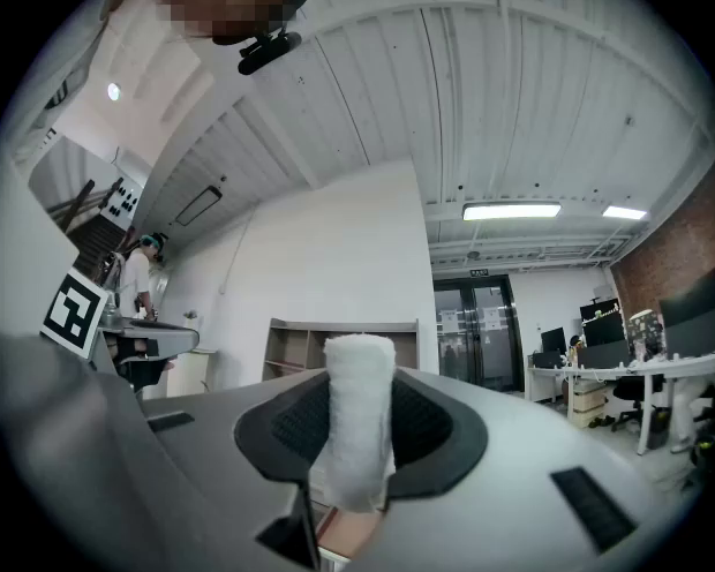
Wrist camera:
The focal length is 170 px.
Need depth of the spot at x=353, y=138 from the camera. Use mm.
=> about 1300mm
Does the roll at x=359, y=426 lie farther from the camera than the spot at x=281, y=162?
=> no
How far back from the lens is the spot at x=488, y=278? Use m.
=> about 3.225m
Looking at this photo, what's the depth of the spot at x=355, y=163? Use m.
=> about 1.534m
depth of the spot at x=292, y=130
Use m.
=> about 1.180m
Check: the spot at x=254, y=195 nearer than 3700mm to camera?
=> yes
